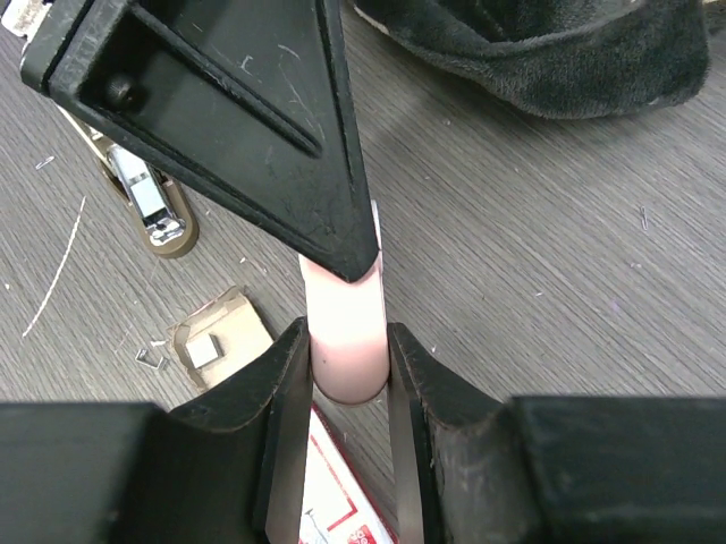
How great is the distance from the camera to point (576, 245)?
0.213 metres

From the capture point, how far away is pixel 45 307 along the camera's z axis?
0.747ft

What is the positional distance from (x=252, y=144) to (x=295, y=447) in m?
0.070

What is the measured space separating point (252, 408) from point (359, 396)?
0.156 ft

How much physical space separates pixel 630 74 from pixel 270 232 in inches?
6.23

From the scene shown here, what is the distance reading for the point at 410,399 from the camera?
82mm

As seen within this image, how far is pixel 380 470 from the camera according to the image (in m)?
0.191

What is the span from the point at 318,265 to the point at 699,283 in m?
0.187

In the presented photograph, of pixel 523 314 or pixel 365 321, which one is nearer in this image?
pixel 365 321

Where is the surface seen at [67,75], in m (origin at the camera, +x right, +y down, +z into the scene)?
(-0.055, -0.039, 0.084)

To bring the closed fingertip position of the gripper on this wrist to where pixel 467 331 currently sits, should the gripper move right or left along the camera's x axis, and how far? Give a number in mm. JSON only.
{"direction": "right", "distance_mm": 53}

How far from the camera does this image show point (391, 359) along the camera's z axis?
4.49 inches

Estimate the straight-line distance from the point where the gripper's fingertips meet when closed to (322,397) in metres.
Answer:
0.066

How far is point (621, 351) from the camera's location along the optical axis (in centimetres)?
19.7

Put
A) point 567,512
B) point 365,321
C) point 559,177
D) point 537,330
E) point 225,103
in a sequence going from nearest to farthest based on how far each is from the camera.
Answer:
point 567,512, point 225,103, point 365,321, point 537,330, point 559,177

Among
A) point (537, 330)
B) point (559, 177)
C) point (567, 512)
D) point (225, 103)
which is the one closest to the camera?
point (567, 512)

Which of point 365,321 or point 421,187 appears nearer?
point 365,321

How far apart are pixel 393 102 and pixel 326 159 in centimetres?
15.1

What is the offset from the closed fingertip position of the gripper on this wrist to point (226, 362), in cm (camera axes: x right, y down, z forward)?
(-5.9, 2.2, 6.0)

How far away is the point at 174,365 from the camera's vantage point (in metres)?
0.213

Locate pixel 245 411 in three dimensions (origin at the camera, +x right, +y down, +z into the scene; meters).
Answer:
(-0.019, 0.023, 0.074)

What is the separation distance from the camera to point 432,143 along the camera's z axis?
0.775 feet

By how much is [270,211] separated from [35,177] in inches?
8.55

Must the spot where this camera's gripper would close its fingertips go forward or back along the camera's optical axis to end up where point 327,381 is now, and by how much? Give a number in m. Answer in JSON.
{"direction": "back", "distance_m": 0.029}

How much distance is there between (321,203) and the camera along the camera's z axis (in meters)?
0.116

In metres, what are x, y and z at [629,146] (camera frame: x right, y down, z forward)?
(0.139, -0.067, 0.226)

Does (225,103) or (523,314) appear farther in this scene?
(523,314)
